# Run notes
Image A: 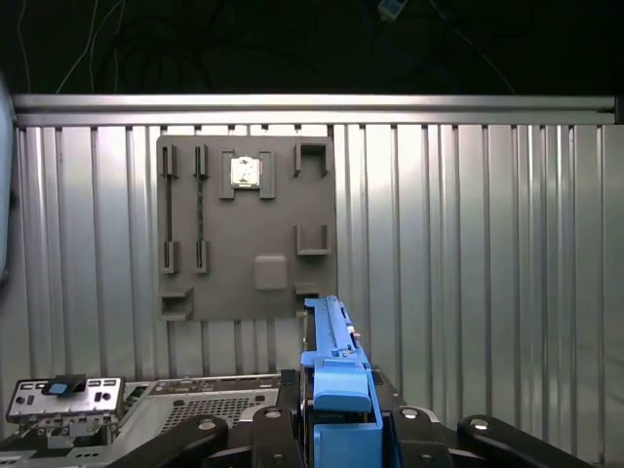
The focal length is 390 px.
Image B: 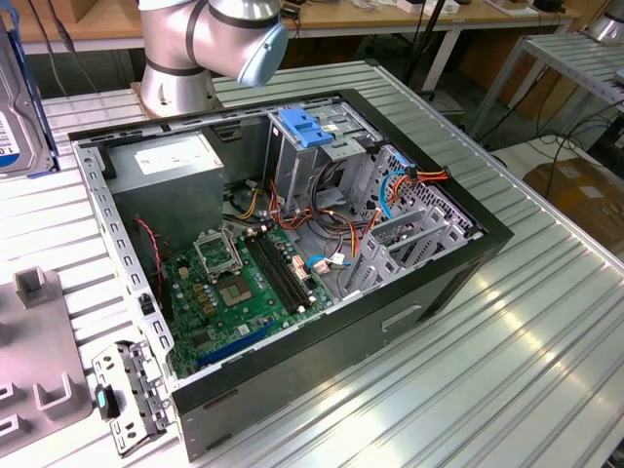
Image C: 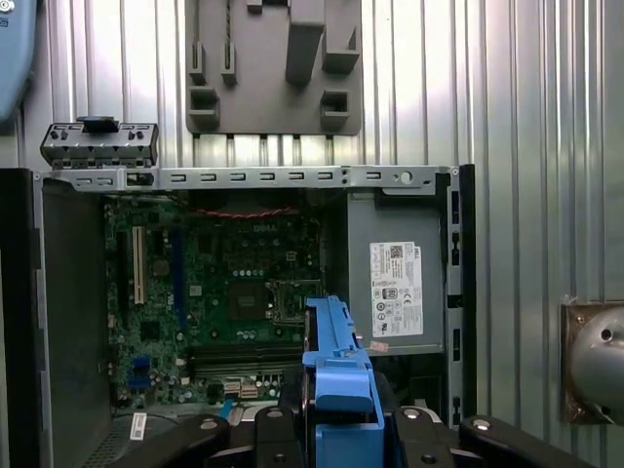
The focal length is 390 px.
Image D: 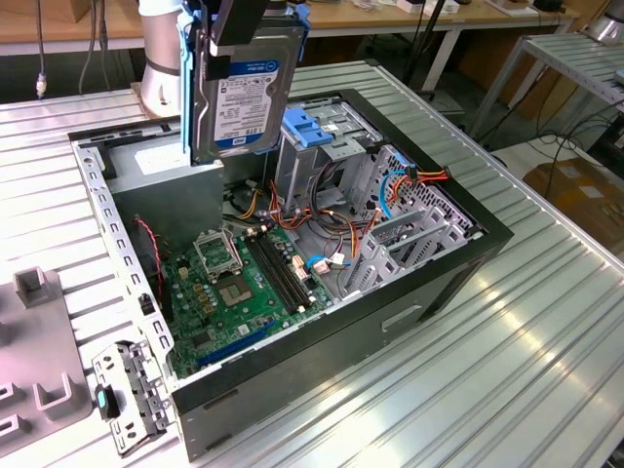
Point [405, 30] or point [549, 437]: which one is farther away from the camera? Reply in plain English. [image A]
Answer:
Between point [549, 437] and point [405, 30], the one that lies farther from the camera is point [405, 30].
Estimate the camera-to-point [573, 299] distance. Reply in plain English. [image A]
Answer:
Measured from the camera, point [573, 299] is 509 millimeters away.
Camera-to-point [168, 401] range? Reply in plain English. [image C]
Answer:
Point [168, 401] lies at roughly 441 millimeters from the camera.
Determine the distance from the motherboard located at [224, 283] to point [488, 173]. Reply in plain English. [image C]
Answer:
The motherboard located at [224, 283] and point [488, 173] sit about 356 millimeters from each other.
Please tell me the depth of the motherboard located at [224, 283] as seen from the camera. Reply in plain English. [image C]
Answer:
The camera is separated from the motherboard located at [224, 283] by 444 millimeters.
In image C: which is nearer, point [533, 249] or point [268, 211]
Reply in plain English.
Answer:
Comparing point [533, 249] with point [268, 211], the nearer to the camera is point [268, 211].
